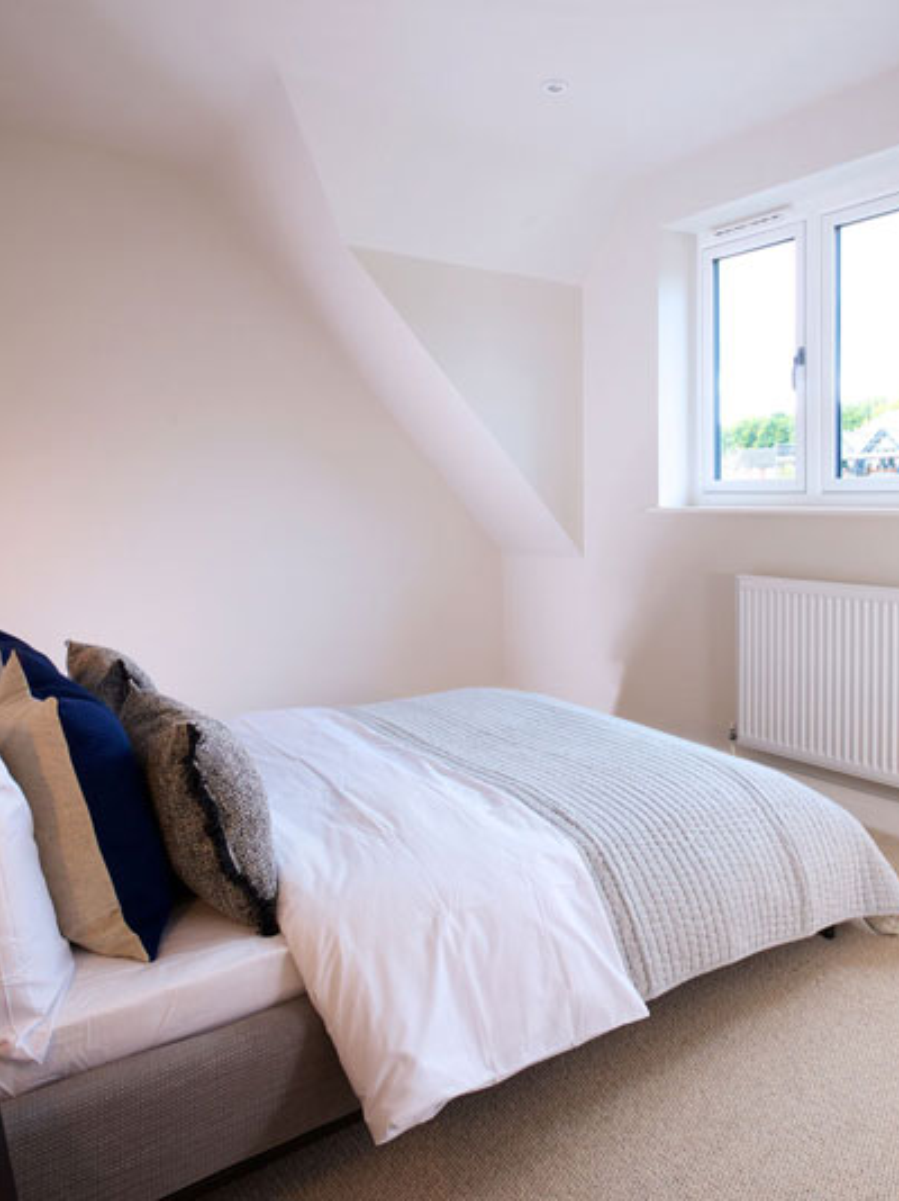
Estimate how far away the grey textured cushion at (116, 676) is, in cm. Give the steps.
Edge pixels: (66, 643), (156, 692)
Actual span ≈ 21.8 cm
Span in the image = sqrt((156 - 66)^2 + (692 - 643)^2) = 102 px
Focal length ≈ 950 px
Distance = focal length * actual span / span in the image = 950 * 21.8 / 102 = 203.0 cm
